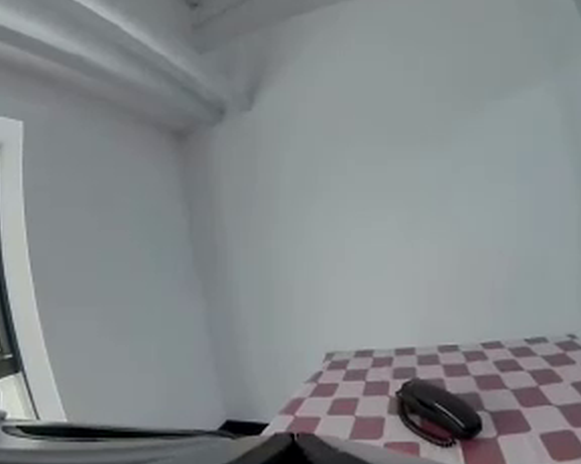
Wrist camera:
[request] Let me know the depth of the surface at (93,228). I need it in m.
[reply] Depth: 1.21 m.
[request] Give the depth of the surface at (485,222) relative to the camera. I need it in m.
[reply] The camera is 1.32 m from the surface at (485,222).
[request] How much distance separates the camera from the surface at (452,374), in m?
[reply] I'd say 0.66 m.
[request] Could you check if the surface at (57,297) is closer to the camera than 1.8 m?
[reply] Yes
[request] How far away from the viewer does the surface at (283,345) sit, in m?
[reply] It's roughly 1.65 m from the lens.
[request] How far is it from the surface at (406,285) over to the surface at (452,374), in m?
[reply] About 0.79 m, straight-line.
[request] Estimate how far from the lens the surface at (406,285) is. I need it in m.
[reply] Estimated at 1.43 m.
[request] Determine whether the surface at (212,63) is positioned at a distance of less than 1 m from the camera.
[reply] No
